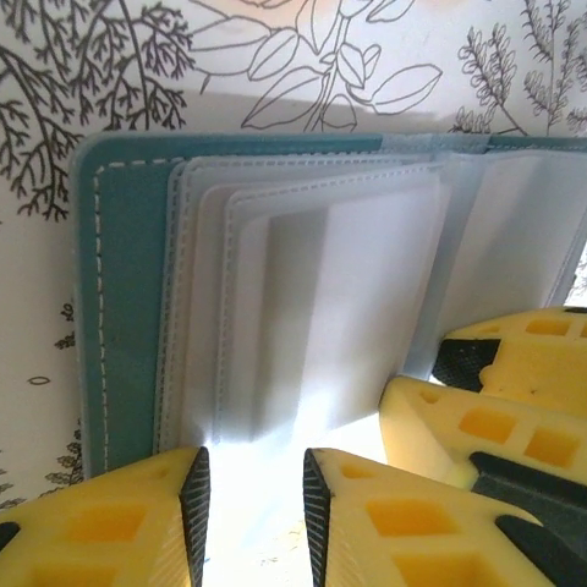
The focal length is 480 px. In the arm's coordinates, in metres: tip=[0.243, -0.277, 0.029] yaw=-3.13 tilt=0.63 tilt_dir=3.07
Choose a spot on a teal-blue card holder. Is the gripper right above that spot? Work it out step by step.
Teal-blue card holder: at (115, 305)
Spot straight below the gripper: (238, 449)
Offset right in the image ≈ -0.020 m
Offset up in the image ≈ 0.040 m
Image right, in the arm's axes = (cos(yaw), sin(yaw)) = (cos(-3.13), sin(-3.13)) = (-1.000, -0.012)
Image up, in the arm's axes = (-sin(yaw), cos(yaw)) = (0.012, -1.000)
Move = offset right · image right + offset up · image up = -0.020 · (-1.000, -0.012) + 0.040 · (0.012, -1.000) = (0.020, -0.040) m
Target = tip + move = (0.243, -0.277) + (0.020, -0.040) = (0.263, -0.317) m
Length of the move = √(0.020² + (-0.040)²) = 0.045 m
Lined up (within 0.02 m)? 0.045 ≥ 0.02, so no
